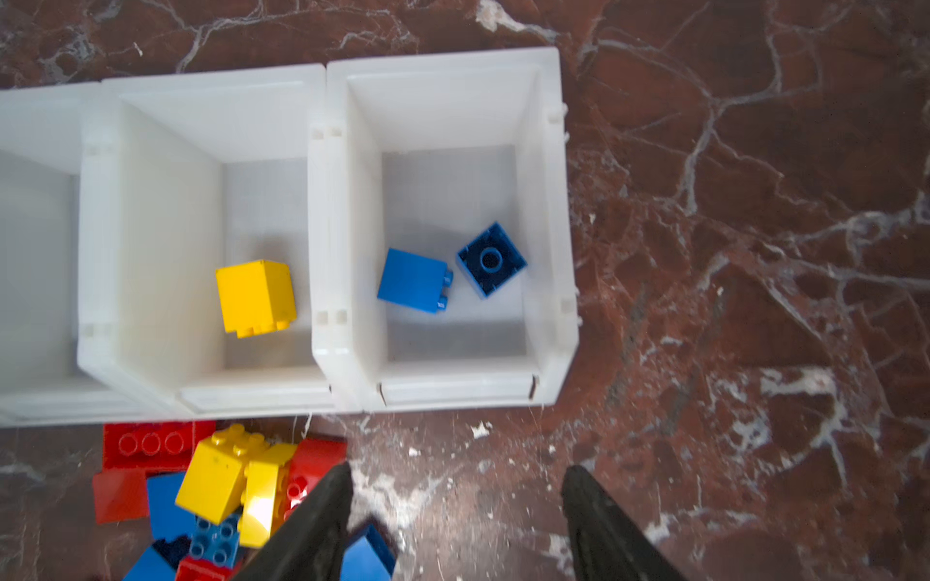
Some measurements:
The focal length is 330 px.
**Question:** Seen from the wrist camera, is moving the yellow cube at 256,291 toward the blue cube at 492,261 a move to the right or to the left?
**Answer:** Right

**Question:** With the tiny yellow brick at 266,473 held fixed, is a leftward move what the gripper needs to line up with it?
**Answer:** Yes

**Question:** When the blue cube at 492,261 is moved to the tiny yellow brick at 266,473, is the motion up or down in the image?
**Answer:** Down

